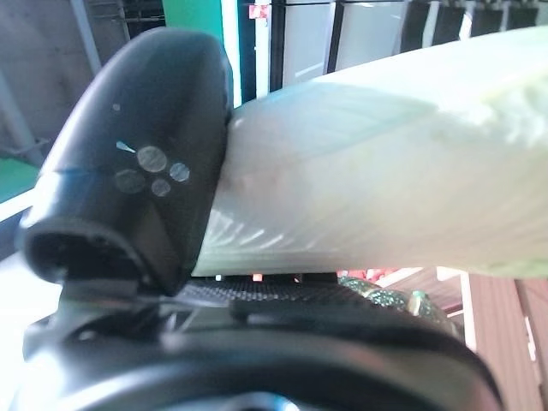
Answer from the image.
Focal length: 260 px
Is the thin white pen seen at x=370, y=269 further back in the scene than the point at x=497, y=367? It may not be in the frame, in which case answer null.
null
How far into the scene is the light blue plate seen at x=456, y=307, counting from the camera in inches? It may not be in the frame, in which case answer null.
null
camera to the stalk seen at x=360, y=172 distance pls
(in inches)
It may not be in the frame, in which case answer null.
3.0 in
